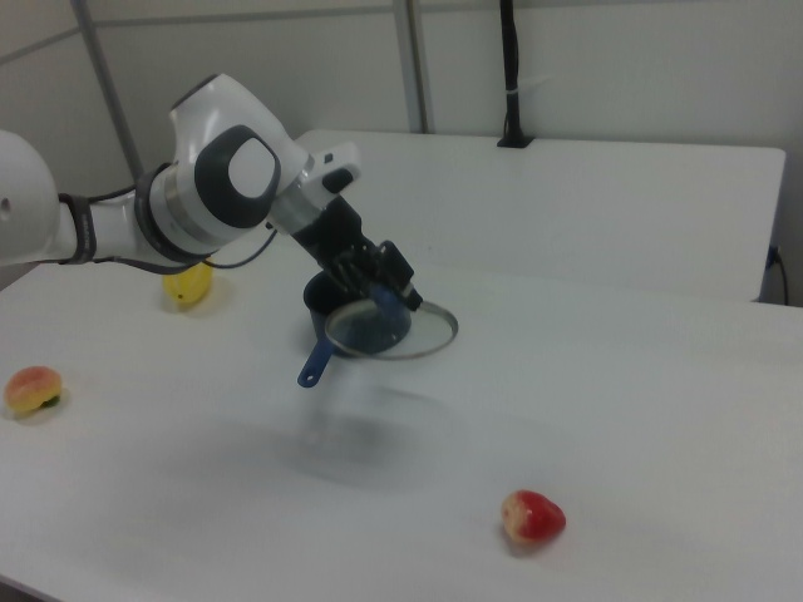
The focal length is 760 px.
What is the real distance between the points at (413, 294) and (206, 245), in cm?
26.5
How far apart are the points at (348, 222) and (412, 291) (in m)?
0.12
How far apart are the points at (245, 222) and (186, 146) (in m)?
0.10
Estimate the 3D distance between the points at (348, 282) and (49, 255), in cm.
38.6
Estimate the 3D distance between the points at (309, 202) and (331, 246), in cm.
6.1
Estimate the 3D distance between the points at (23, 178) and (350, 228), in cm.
37.9
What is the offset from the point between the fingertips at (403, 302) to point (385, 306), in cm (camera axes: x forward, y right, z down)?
1.8, -2.3, 0.5
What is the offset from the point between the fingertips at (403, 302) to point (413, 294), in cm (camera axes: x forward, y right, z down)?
-4.2, 1.2, -1.1
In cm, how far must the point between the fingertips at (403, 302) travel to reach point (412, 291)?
4.6
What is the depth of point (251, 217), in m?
0.75
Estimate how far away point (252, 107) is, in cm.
79.3
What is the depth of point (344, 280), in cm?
97.1
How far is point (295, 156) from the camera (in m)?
0.82
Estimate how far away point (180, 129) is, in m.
0.76
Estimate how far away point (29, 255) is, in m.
0.60
